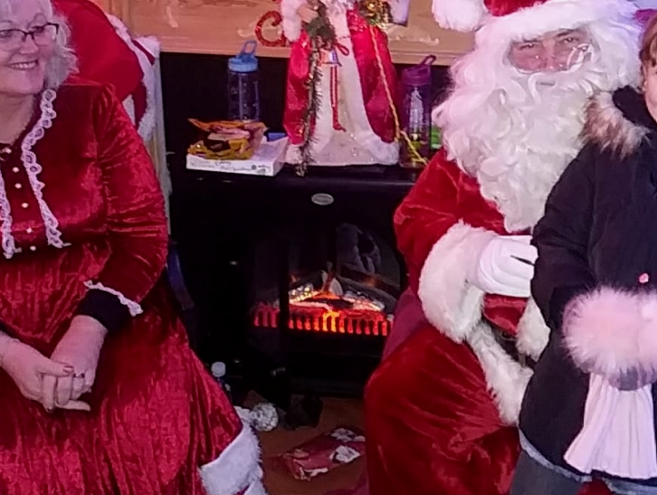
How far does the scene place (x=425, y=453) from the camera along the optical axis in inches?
76.5

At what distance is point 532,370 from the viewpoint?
1.90 metres

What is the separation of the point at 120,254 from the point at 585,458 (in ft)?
3.53

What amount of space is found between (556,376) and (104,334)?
915mm

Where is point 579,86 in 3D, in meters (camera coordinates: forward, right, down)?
(1.84, 0.45, -0.29)

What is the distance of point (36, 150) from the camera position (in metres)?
2.13

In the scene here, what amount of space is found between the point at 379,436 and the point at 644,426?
640 mm

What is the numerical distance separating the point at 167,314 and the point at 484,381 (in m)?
0.69

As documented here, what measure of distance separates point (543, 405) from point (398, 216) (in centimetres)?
63

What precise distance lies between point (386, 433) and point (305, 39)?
1.07 meters

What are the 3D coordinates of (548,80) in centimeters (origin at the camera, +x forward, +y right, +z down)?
(187, 40, -30)

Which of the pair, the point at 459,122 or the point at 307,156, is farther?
the point at 307,156

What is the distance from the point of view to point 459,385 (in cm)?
199

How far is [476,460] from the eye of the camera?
6.26 feet

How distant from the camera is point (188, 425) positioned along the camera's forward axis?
2045mm

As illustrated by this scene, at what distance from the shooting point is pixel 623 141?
1517mm

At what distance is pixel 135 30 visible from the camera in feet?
9.54

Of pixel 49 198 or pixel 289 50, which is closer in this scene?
pixel 49 198

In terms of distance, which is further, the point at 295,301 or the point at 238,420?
the point at 295,301

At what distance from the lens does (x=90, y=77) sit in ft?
8.01

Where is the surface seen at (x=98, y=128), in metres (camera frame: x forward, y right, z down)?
(2.19, -0.47, -0.24)
